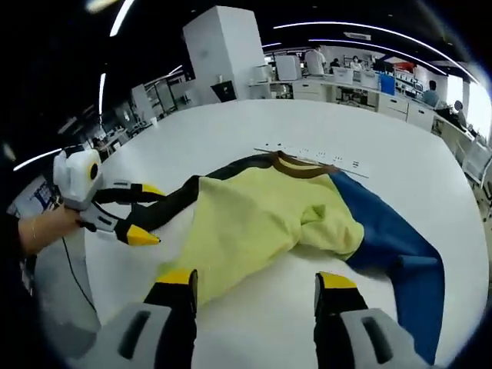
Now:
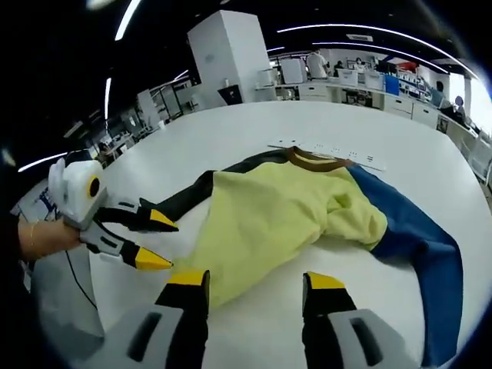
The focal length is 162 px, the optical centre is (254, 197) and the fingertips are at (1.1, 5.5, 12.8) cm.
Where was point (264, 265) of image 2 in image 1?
[242, 271]
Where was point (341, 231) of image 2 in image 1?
[316, 241]
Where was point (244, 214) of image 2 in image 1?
[226, 219]
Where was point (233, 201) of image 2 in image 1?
[217, 206]
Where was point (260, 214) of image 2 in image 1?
[241, 221]
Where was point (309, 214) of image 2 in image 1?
[285, 224]
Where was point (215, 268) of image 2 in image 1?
[200, 270]
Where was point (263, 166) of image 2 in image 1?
[247, 171]
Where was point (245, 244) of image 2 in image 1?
[226, 249]
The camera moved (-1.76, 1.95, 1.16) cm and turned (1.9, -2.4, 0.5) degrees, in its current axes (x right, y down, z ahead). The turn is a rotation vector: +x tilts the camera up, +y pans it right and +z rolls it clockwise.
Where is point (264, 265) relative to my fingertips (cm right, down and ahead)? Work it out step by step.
In image 1: (242, 271)
Lens distortion: too large to triangulate
Depth by eye ≈ 13.8 cm
Right of the camera ≈ 1.0 cm
Down from the camera ≈ 6.2 cm
From the fingertips = (right, down, depth) − fingertips = (1.0, 6.2, 13.8) − (1.1, 5.5, 12.8) = (-0.1, 0.7, 1.0) cm
Between the fingers? maybe
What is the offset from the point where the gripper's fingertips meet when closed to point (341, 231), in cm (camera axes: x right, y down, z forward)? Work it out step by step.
In image 1: (316, 241)
Lens distortion: too large to triangulate
Depth by eye ≈ 15.7 cm
Right of the camera ≈ 9.6 cm
Down from the camera ≈ 3.7 cm
From the fingertips = (right, down, depth) − fingertips = (9.6, 3.7, 15.7) − (1.1, 5.5, 12.8) = (8.5, -1.8, 2.9) cm
Between the fingers? no
